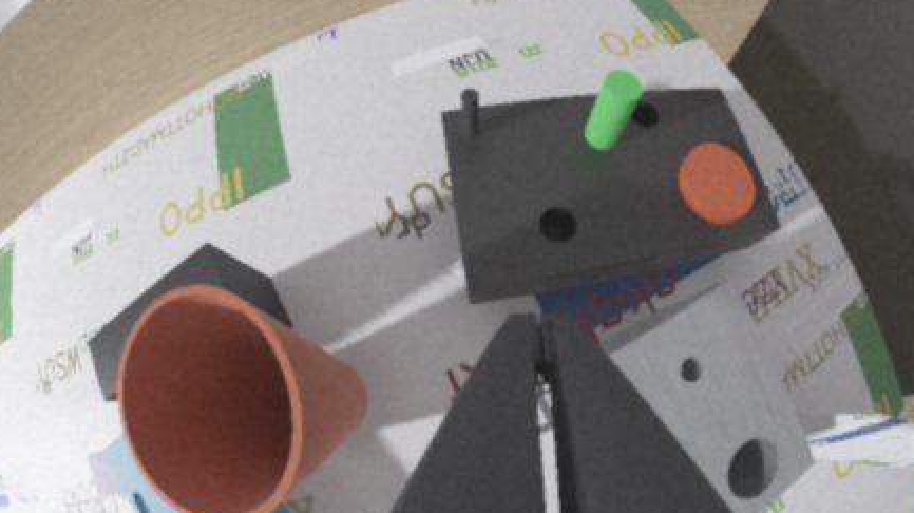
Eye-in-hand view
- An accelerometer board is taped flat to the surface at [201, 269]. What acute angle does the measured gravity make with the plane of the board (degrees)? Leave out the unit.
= 89
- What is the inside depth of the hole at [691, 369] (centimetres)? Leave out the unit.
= 1.0
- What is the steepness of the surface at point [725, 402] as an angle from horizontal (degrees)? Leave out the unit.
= 0
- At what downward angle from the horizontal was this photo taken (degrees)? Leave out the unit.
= 73
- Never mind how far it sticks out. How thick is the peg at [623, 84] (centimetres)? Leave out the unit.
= 1.6
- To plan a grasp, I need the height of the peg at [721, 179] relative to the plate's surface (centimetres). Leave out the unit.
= 0.7
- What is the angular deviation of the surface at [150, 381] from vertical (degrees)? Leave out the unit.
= 6
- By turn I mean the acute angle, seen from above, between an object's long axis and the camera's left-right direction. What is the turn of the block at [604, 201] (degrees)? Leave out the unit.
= 8
